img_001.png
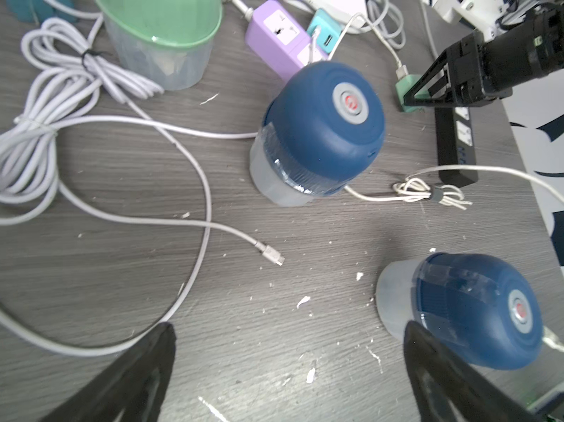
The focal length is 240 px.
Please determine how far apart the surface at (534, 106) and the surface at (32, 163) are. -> ~0.893m
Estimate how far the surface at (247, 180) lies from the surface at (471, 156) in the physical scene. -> ~0.368m
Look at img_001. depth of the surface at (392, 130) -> ~0.355m
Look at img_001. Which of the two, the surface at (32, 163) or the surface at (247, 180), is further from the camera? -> the surface at (247, 180)
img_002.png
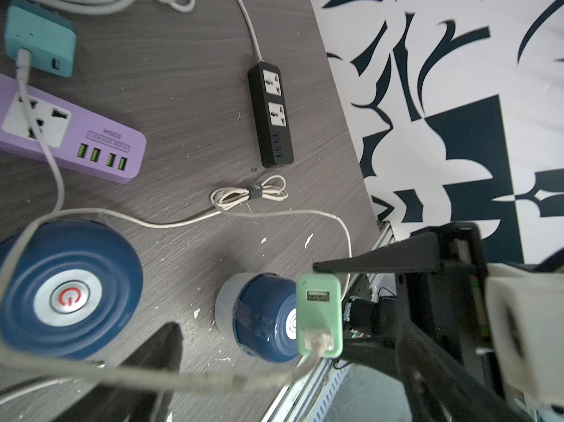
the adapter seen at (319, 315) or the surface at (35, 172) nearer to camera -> the adapter seen at (319, 315)
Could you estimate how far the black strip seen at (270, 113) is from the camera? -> ~0.380m
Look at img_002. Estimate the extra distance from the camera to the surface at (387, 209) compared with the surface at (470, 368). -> ~0.590m
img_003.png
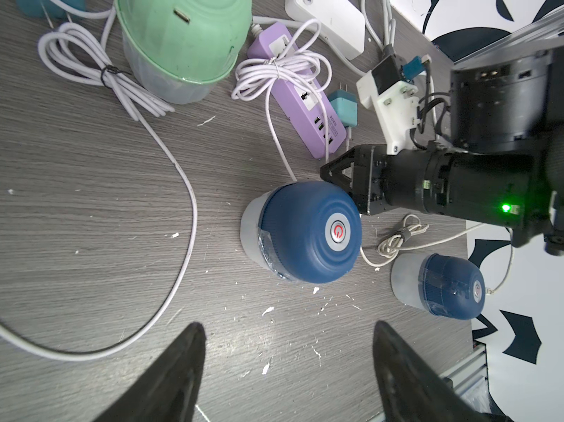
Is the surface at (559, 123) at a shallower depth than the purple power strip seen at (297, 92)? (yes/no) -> yes
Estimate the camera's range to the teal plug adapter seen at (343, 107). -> ~0.331m
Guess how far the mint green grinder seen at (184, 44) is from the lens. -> ~0.148m
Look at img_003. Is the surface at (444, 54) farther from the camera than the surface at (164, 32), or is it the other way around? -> the surface at (444, 54)
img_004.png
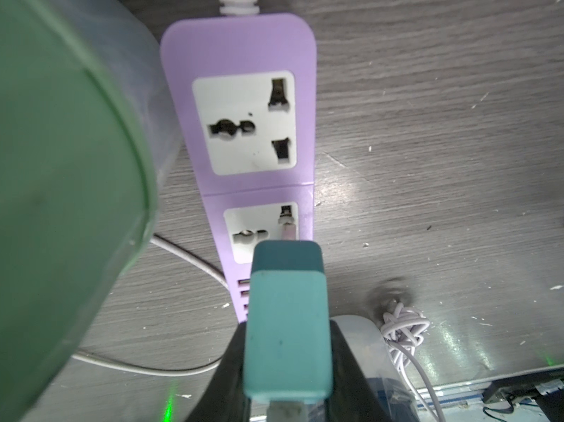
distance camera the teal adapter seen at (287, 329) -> ~0.070m
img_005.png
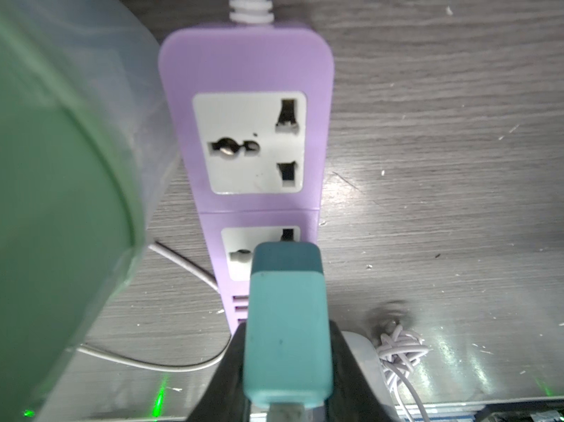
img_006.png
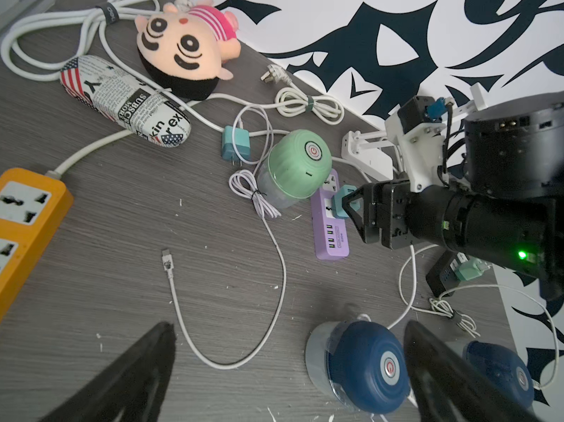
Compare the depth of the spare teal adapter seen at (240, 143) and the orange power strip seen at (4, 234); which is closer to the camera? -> the orange power strip
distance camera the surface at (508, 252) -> ~0.172m
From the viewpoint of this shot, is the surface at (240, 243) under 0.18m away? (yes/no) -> no
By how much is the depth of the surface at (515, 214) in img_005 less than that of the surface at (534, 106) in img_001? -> 0.422m
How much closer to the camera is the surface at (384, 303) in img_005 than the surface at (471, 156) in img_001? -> 0.192m
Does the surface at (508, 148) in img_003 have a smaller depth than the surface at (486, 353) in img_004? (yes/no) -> yes
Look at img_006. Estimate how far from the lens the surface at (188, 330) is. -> ~0.281m
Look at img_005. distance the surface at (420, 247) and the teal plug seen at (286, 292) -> ~0.111m
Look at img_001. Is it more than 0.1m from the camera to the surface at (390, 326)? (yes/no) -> yes
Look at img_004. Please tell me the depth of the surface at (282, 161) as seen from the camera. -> ~0.094m
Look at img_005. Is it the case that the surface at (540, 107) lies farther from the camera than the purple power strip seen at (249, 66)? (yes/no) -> yes
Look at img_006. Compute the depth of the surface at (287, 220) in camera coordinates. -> ~0.400m
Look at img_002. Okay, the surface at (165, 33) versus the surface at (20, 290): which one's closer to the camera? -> the surface at (20, 290)
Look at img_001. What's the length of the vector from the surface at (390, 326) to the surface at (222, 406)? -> ~0.176m
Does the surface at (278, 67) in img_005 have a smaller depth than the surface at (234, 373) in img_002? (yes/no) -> yes
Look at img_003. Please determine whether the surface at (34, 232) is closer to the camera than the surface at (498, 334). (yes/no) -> yes
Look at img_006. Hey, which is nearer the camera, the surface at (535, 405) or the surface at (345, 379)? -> the surface at (345, 379)
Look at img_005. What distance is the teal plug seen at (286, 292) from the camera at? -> ~0.076m
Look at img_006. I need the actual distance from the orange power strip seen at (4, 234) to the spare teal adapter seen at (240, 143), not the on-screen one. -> ~0.270m
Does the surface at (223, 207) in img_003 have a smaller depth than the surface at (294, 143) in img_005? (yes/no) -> no
